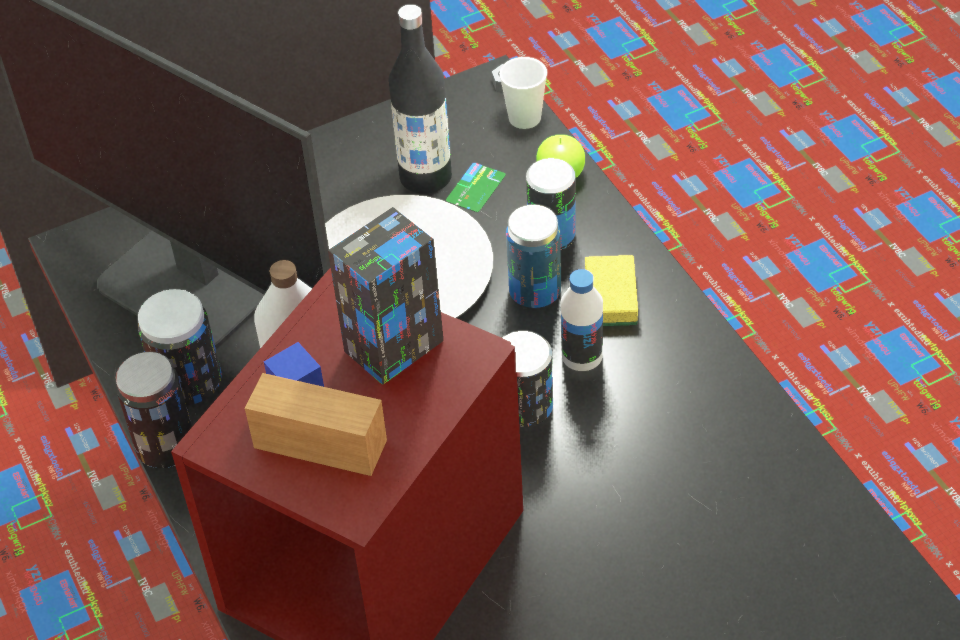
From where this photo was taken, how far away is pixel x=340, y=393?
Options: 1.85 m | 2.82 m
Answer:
1.85 m
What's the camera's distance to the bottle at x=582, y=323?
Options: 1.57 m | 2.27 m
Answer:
2.27 m
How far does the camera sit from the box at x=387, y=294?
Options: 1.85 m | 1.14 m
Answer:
1.85 m
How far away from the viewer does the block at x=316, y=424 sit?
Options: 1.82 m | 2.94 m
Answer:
1.82 m
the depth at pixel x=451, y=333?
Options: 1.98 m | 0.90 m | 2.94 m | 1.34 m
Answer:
1.98 m
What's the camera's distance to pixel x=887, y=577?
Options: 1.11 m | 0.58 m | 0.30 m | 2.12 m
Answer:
2.12 m
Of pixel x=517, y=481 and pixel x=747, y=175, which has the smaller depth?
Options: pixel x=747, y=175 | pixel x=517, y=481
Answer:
pixel x=517, y=481
